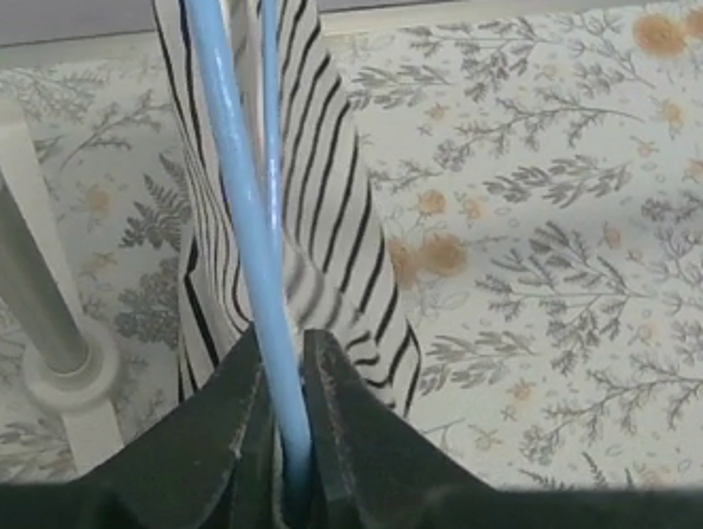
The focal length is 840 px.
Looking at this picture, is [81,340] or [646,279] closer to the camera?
[81,340]

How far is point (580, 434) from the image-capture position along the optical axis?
1.746 feet

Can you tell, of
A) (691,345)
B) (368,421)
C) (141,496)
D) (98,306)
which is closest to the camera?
(141,496)

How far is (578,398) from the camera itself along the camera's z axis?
0.540 m

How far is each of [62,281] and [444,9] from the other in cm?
34.7

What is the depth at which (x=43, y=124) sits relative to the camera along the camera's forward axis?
553 millimetres

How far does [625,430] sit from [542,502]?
537 millimetres

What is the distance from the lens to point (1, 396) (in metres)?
0.490

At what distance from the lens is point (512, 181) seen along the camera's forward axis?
0.586m

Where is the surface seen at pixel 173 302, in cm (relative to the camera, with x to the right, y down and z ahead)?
(-11.3, 2.4, 52.4)

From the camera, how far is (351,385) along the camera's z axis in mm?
111

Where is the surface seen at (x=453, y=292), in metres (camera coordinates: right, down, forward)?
(0.066, 0.018, 0.552)

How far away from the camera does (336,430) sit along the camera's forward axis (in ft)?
0.303

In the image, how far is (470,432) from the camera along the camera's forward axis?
1.715 feet

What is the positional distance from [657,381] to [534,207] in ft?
0.456

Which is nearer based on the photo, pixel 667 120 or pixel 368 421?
pixel 368 421

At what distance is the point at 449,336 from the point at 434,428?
0.196ft

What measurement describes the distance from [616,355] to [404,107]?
222 millimetres

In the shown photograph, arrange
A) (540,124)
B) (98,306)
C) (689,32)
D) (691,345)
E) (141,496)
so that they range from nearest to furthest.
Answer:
(141,496), (98,306), (691,345), (540,124), (689,32)

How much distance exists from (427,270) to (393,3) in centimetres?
22.4

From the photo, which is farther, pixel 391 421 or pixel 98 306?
pixel 98 306

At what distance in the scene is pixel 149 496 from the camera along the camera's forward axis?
0.074 metres

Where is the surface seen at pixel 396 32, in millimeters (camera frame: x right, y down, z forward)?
(33, -171, 616)
